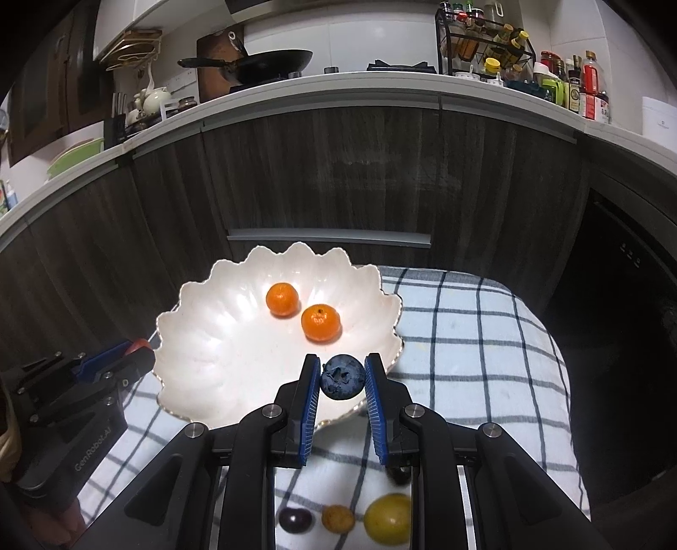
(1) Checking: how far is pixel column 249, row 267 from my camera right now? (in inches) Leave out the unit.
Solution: 14.4
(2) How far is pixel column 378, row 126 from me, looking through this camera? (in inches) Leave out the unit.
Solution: 18.5
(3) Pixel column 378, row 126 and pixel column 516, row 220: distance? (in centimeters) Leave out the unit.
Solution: 39.8
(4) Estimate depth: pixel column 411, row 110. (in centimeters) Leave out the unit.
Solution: 43.2
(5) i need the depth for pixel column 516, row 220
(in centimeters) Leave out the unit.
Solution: 52.3
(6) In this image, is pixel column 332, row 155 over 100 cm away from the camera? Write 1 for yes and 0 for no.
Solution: 0
